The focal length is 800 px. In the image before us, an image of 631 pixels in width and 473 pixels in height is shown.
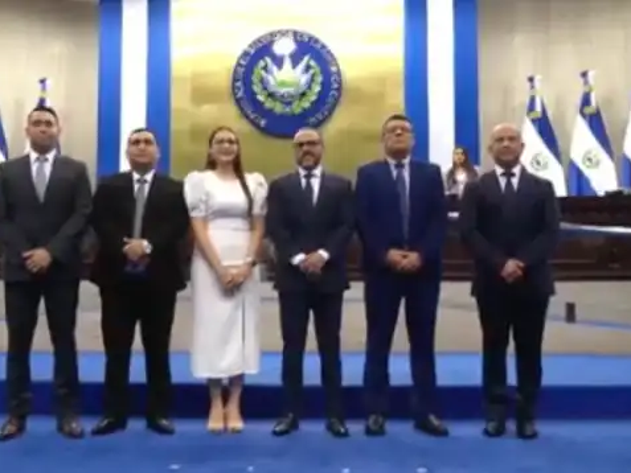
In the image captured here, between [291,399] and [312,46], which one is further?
[312,46]

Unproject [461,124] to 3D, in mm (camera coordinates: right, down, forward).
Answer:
(1822, -1405, 10184)

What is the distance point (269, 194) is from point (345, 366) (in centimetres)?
158

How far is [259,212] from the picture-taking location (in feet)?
11.3

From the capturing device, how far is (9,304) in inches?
126

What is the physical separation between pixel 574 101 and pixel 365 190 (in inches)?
323

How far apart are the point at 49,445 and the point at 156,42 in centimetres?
821

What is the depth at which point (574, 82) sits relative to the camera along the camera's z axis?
1082 centimetres

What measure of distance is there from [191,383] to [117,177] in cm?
107

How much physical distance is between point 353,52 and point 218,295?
7.88 metres

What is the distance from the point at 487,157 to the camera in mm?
10515

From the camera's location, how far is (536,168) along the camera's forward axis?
988cm

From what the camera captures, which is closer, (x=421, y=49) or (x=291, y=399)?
(x=291, y=399)

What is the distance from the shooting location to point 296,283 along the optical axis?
10.9 feet

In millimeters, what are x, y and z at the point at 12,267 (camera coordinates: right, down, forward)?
(-1222, 126, 3157)

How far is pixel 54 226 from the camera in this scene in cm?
322

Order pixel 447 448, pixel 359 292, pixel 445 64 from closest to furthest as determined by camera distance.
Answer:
pixel 447 448, pixel 359 292, pixel 445 64

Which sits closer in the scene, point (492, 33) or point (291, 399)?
point (291, 399)

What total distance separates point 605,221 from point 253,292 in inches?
157

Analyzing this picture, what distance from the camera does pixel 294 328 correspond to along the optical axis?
3329 mm

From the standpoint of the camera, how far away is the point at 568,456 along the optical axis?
3.01 m

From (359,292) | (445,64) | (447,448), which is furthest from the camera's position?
(445,64)

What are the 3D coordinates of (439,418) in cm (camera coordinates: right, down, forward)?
(56, 83, 369)
